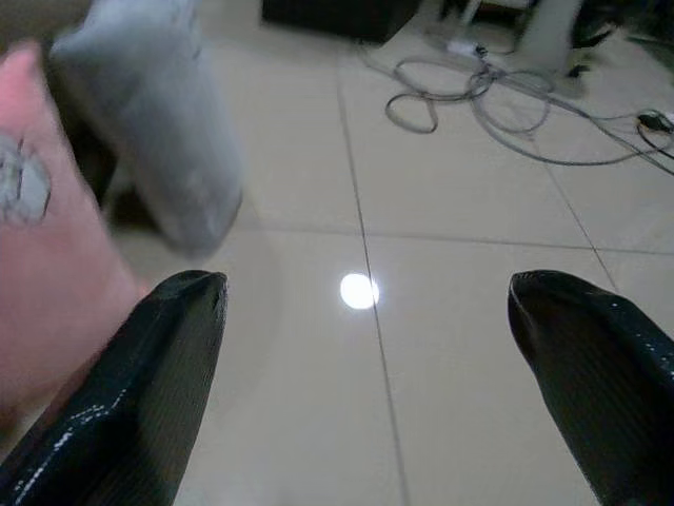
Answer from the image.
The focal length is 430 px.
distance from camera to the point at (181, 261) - 69.9 centimetres
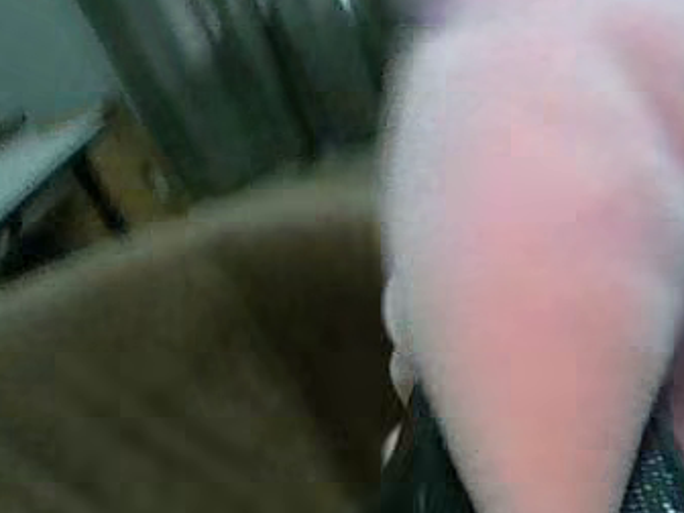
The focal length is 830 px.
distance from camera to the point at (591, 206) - 7.8 centimetres
